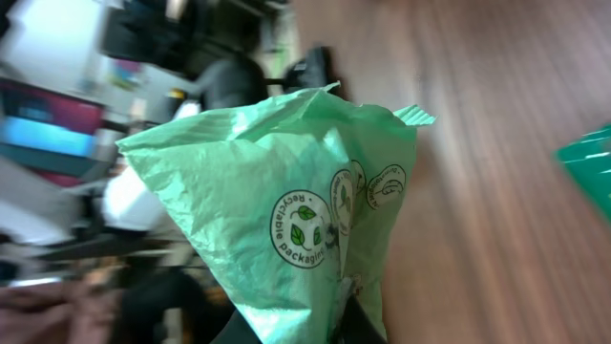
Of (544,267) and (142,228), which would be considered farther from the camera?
(142,228)

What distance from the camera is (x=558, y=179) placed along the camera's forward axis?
205 millimetres

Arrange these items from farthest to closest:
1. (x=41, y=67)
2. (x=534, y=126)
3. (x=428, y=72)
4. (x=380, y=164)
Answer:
1. (x=41, y=67)
2. (x=428, y=72)
3. (x=534, y=126)
4. (x=380, y=164)

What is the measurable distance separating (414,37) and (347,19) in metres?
0.12

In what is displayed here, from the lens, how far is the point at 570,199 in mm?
198

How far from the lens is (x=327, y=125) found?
84mm

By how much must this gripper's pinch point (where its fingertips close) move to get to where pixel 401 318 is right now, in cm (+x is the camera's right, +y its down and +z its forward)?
(8.7, 9.5, 17.6)

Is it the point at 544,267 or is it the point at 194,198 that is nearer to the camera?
the point at 194,198

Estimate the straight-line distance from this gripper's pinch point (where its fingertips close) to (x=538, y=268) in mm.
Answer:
193

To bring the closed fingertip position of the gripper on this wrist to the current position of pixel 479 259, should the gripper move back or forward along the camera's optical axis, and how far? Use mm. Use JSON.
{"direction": "forward", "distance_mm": 137}

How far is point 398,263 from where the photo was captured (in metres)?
0.28

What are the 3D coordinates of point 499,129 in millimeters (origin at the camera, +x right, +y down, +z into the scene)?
(153, -32, 238)

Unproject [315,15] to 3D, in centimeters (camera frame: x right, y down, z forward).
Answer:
(2.0, -23.6, 47.0)

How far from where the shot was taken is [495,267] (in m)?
0.22

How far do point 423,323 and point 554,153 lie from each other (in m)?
0.16

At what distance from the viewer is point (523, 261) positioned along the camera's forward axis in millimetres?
210

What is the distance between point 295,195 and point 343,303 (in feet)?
0.09

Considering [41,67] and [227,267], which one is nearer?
[227,267]

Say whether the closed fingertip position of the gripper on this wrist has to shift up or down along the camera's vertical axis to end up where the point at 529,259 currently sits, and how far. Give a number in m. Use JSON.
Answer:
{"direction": "down", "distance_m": 0.025}

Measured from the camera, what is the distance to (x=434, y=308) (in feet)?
0.82

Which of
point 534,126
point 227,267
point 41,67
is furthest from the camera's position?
point 41,67

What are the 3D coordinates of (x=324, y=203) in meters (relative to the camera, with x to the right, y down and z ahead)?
(0.005, 0.007, 0.070)

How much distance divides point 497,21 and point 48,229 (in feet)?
1.63

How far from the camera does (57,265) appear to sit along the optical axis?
14.43 inches

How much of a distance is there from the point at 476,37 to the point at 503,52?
30 millimetres

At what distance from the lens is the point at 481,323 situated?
0.22 m

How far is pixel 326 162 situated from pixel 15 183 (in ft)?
1.30
